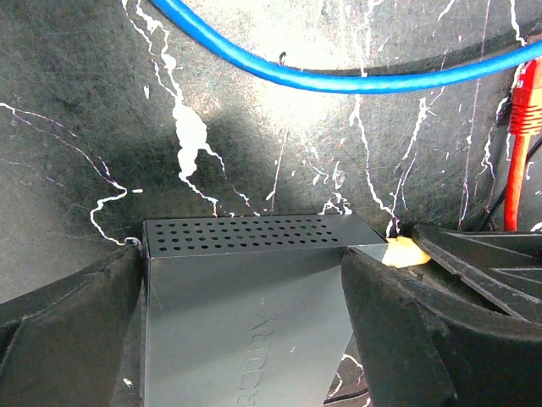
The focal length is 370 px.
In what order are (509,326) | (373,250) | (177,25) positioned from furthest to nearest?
(373,250), (177,25), (509,326)

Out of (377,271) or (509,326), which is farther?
(377,271)

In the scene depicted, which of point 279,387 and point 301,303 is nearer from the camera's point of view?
point 301,303

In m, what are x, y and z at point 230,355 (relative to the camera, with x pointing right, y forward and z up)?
(-0.018, 0.159, -0.067)

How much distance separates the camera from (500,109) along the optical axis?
0.178 metres

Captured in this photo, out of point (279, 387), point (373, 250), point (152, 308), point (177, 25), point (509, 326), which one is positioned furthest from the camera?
point (279, 387)

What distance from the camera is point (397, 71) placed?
148 millimetres

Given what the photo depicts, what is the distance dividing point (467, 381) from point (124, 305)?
0.340 ft

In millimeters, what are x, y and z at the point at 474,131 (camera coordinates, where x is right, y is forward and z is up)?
(96, 179, 34)

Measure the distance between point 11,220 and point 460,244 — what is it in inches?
7.70

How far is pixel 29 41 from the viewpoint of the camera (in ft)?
0.325

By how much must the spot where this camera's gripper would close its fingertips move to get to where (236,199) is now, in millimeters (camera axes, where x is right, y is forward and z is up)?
(-2, 2, 21)

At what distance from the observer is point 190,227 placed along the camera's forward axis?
5.54 inches

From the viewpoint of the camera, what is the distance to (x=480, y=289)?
6.74 inches

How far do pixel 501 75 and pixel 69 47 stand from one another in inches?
6.82

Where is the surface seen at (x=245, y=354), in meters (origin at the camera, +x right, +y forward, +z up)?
(-0.012, 0.162, -0.067)

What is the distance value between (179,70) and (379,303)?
95mm

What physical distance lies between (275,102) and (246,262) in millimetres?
60

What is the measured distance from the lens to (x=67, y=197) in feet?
0.409

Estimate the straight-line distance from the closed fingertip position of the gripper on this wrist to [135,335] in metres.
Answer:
0.069

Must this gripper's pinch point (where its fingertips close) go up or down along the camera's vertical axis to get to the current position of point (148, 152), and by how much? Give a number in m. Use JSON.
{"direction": "up", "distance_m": 0.037}

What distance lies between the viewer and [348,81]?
0.444 ft

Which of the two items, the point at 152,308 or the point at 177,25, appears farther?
the point at 152,308

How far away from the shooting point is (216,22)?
0.115 meters

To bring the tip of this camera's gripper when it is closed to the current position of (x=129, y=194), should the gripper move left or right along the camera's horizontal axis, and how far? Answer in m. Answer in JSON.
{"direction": "left", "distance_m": 0.040}

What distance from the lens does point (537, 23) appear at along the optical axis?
160mm

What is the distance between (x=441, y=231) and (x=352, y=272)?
0.268 ft
